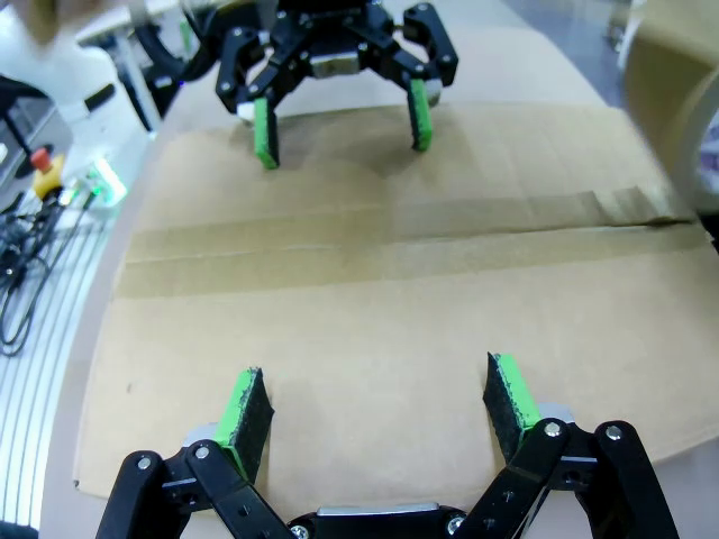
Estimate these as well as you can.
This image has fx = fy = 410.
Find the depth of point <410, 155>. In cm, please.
About 23 cm from the camera.
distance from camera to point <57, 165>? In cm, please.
61 cm.
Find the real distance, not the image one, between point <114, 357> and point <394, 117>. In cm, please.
Straight line: 22 cm.
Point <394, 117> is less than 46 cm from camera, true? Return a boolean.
true
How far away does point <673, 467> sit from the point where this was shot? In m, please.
It's 0.20 m away.
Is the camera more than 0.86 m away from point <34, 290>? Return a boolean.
false
